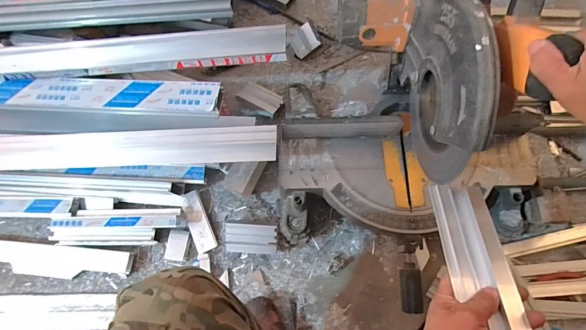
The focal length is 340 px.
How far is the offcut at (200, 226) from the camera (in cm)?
75.8
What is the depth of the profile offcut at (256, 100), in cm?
84.2
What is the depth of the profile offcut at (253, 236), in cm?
71.4
